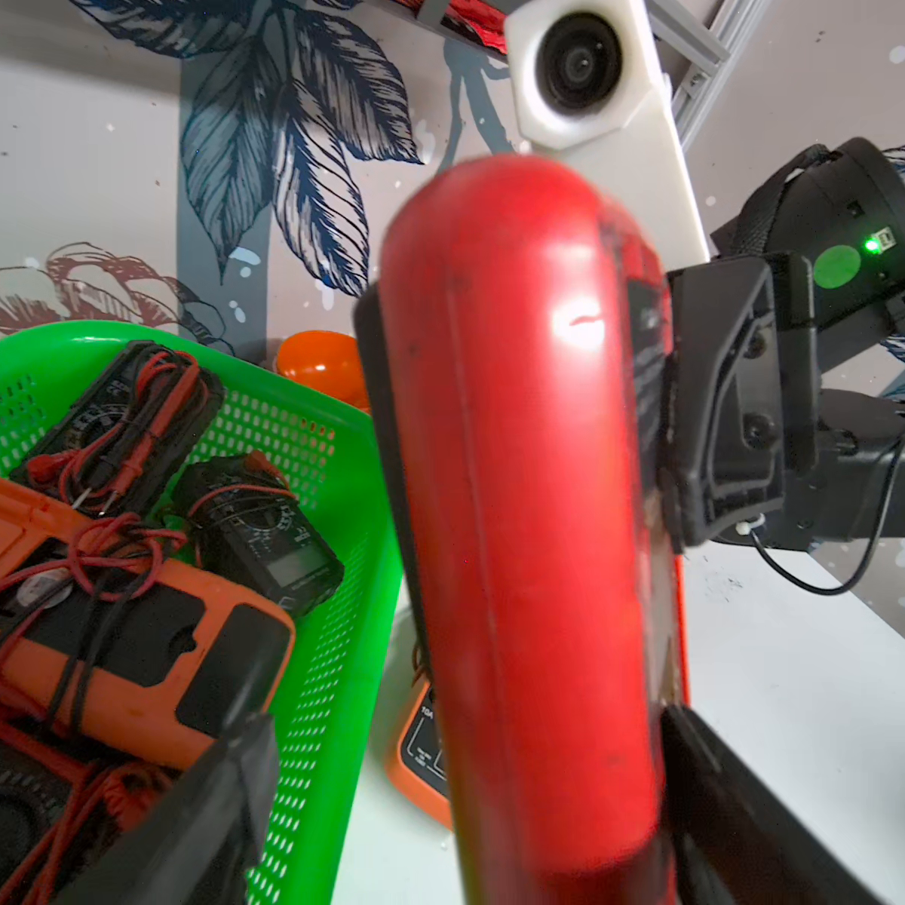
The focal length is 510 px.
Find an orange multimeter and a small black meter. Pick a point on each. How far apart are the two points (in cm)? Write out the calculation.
Orange multimeter: pixel (62, 611), depth ≈ 22.9 cm
Small black meter: pixel (258, 539), depth ≈ 33.4 cm
Gap in the image plane ≈ 4.7 cm
Depth gap = 33.4 - 22.9 = 10.5 cm
Total distance = sqrt(gap in the image plane^2 + depth gap^2) = sqrt(4.7^2 + 10.5^2) = 11.5 cm
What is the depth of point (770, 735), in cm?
44.7
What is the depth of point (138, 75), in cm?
35.1
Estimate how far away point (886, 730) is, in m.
0.508
